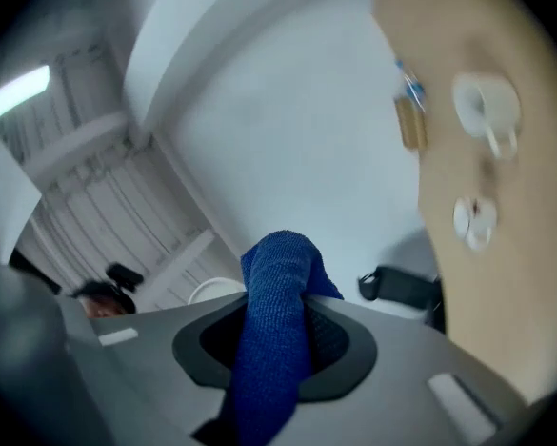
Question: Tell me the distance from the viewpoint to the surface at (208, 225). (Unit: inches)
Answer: 61.2 in

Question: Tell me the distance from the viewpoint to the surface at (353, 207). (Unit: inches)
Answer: 34.0 in

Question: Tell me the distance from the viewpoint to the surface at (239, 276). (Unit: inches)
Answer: 87.3 in

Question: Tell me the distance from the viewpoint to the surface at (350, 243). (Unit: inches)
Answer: 41.2 in

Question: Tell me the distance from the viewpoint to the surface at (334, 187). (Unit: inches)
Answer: 33.2 in

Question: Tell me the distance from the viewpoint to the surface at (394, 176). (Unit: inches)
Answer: 25.3 in

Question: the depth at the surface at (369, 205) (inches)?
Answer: 31.9 in

